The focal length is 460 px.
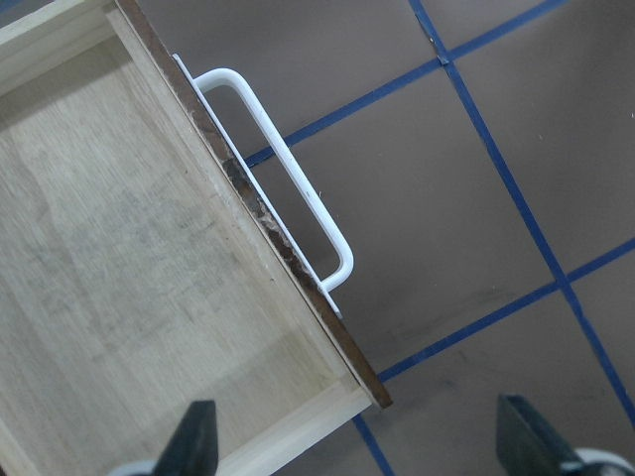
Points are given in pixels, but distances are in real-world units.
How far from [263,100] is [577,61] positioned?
0.295 meters

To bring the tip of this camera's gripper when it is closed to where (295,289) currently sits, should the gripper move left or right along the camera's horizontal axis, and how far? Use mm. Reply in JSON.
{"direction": "left", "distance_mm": 28}

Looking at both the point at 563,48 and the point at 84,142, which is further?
the point at 563,48

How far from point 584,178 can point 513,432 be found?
37.5 centimetres

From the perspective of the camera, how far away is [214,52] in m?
0.426

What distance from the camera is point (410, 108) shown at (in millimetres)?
429

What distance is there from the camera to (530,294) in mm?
437

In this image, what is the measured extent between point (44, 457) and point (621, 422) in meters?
0.499

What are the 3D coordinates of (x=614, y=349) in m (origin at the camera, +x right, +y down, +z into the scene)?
(0.284, 0.106, 0.440)

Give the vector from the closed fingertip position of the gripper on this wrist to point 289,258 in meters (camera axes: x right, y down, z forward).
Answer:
(-0.030, -0.047, 0.109)

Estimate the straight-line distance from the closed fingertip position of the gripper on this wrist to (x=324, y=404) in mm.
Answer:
163

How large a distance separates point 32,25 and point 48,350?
0.208 metres

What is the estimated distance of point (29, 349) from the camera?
312 mm

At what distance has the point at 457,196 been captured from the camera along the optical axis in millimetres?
433

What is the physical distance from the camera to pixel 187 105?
0.264 meters

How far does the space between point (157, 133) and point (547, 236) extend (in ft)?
1.166

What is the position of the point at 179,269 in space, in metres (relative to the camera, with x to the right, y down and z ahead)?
(-0.099, 0.021, 0.326)

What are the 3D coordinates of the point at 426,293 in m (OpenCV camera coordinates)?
(0.102, 0.051, 0.437)

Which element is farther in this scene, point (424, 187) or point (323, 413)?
point (424, 187)

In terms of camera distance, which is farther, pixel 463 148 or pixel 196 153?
pixel 463 148

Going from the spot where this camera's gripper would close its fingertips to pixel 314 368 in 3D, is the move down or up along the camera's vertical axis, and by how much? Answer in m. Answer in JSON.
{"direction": "down", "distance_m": 0.036}

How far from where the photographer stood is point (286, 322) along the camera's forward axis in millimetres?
335

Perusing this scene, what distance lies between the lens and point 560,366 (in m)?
0.440

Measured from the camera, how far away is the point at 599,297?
0.438 m

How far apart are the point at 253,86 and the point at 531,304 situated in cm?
33.3
